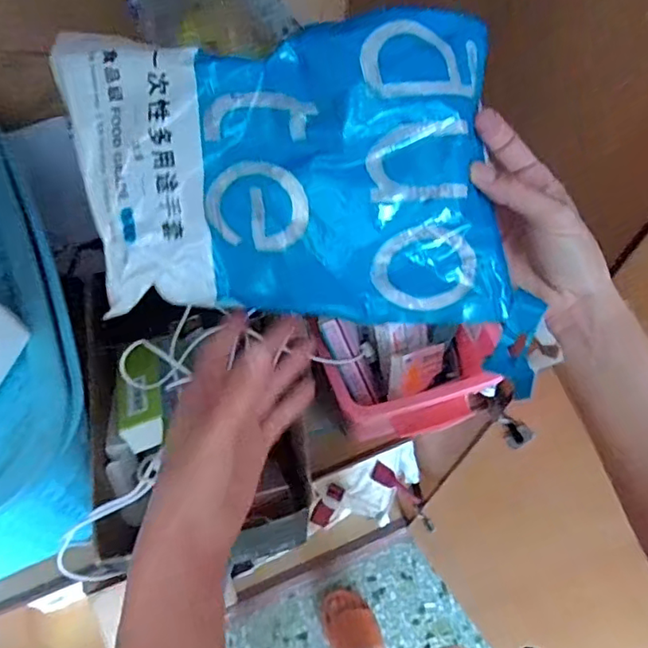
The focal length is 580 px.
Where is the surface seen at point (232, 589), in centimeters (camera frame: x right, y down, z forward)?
(-16.0, 46.5, 101.0)

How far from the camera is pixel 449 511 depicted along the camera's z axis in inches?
46.96

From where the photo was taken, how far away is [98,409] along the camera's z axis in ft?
1.78

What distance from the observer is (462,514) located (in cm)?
116.0

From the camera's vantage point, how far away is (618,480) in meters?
0.36

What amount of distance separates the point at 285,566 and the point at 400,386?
24.38 inches

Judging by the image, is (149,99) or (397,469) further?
(397,469)

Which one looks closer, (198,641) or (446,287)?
(198,641)

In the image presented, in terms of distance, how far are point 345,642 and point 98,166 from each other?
3.821ft

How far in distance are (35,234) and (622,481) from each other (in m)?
0.52

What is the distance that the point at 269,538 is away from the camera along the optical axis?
105.3cm

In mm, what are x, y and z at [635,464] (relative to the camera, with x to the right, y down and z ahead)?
(186, 84, 348)

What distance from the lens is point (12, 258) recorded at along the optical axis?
0.52 m

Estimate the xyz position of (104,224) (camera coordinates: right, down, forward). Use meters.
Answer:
(-0.131, -0.059, 0.343)

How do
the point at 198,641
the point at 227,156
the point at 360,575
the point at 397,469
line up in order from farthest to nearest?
the point at 360,575, the point at 397,469, the point at 227,156, the point at 198,641

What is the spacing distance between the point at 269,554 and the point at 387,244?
0.86 m

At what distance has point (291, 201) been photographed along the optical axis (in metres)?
0.34

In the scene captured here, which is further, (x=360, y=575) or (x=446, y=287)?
(x=360, y=575)

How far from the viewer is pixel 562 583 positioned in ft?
3.46

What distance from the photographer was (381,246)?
34.0cm

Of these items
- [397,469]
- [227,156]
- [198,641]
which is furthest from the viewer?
[397,469]

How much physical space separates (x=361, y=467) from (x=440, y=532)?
39.2 cm

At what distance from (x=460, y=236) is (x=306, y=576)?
109.8 centimetres
